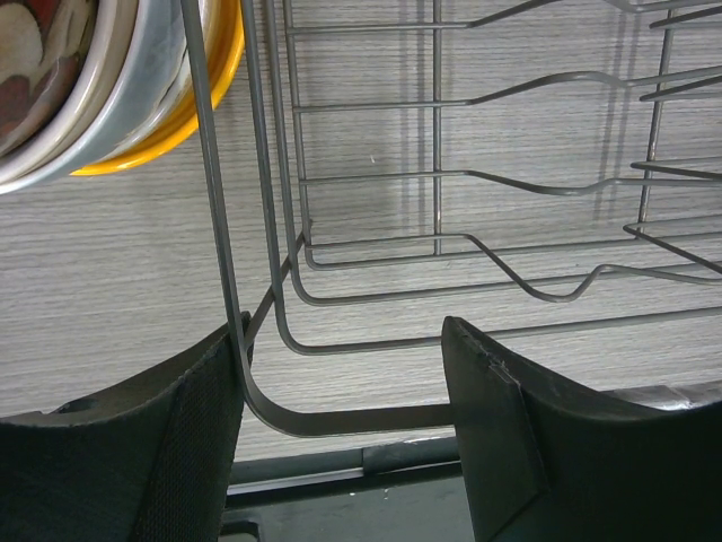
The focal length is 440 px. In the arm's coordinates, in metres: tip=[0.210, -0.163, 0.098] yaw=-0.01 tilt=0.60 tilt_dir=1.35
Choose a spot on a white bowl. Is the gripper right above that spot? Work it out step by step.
White bowl: pixel (143, 81)
Where the gripper would land: (329, 261)
Offset right in the image ≈ -0.052 m
Offset up in the image ≈ 0.073 m
Image right, in the arm's axes = (cos(yaw), sin(yaw)) = (cos(-0.01), sin(-0.01)) = (1.000, -0.010)
Image up, in the arm's axes = (-sin(yaw), cos(yaw)) = (0.010, 1.000)
Move = offset right * image right + offset up * image up = -0.052 * (1.000, -0.010) + 0.073 * (0.010, 1.000) = (-0.051, 0.074) m
Target = tip + move = (0.210, -0.163) + (-0.051, 0.074) = (0.159, -0.089) m
Distance to move = sqrt((-0.051)^2 + 0.074^2) = 0.090 m
Lined up (within 0.02 m)? 0.090 >= 0.02, so no
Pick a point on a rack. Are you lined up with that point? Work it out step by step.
Rack: pixel (693, 172)
Where the gripper would land: (329, 261)
Offset right in the image ≈ 0.205 m
Offset up in the image ≈ 0.046 m
Image right, in the arm's axes = (cos(yaw), sin(yaw)) = (cos(-0.01), sin(-0.01)) = (1.000, -0.010)
Image up, in the arm's axes = (-sin(yaw), cos(yaw)) = (0.010, 1.000)
Move = offset right * image right + offset up * image up = 0.205 * (1.000, -0.010) + 0.046 * (0.010, 1.000) = (0.205, 0.044) m
Target = tip + move = (0.210, -0.163) + (0.205, 0.044) = (0.415, -0.119) m
Distance to move = sqrt(0.205^2 + 0.044^2) = 0.210 m
Lined up (within 0.02 m)? 0.210 >= 0.02, so no
